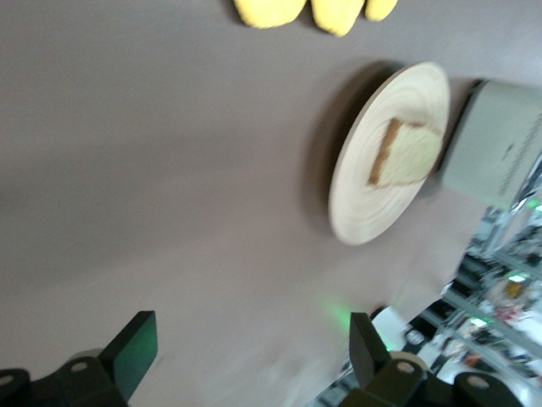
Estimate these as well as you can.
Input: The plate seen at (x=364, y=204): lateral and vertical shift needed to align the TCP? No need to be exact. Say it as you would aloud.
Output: right by seventeen centimetres, up by three centimetres
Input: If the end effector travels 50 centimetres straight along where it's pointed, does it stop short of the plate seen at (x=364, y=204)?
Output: no
